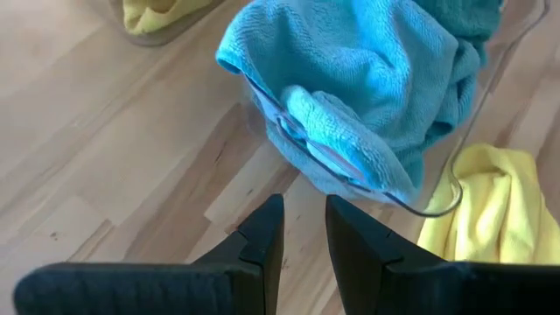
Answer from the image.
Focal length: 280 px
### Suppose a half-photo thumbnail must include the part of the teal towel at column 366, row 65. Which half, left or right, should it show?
Right

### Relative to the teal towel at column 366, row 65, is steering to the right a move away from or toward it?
Toward

